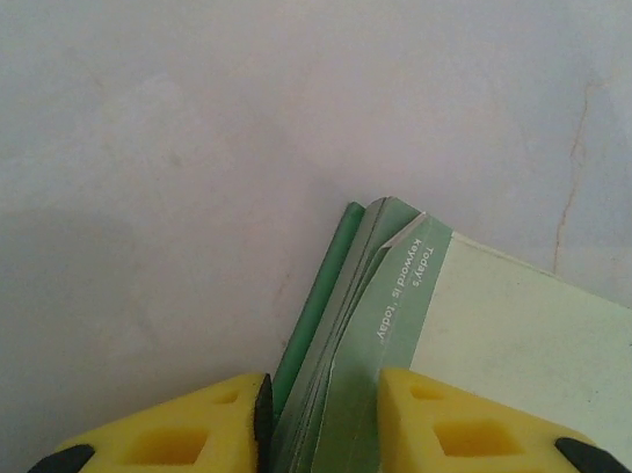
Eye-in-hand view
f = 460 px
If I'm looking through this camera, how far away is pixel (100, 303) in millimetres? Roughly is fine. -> 81 millimeters
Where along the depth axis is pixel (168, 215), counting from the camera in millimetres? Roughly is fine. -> 87 millimeters
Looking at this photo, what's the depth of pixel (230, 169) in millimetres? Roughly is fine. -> 94 millimeters
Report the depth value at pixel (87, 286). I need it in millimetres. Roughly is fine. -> 80 millimeters
